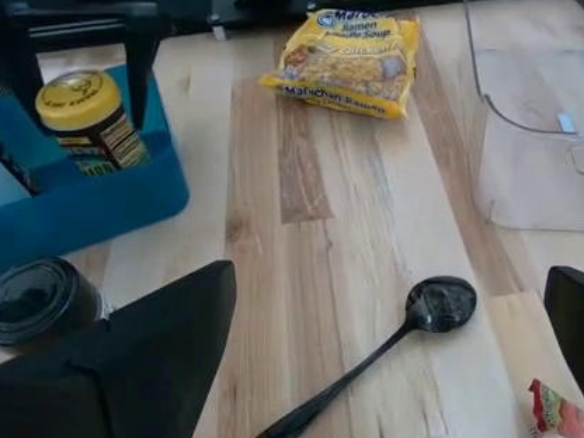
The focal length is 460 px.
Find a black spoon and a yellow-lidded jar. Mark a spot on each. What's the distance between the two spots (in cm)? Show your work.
Black spoon: at (440, 306), depth ≈ 29.3 cm
Yellow-lidded jar: at (77, 100), depth ≈ 27.8 cm
Gap across the image ≈ 26.0 cm
Depth gap = 29.3 - 27.8 = 1.5 cm
Straight-line distance = √(gap across the image² + depth gap²) = √(26.0² + 1.5²) = 26.0 cm
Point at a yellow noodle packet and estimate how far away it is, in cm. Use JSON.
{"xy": [346, 61], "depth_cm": 40.4}
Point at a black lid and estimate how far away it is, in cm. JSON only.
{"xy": [37, 303], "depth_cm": 20.1}
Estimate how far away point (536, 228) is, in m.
0.33
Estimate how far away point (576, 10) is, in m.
0.52
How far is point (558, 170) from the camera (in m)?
0.28
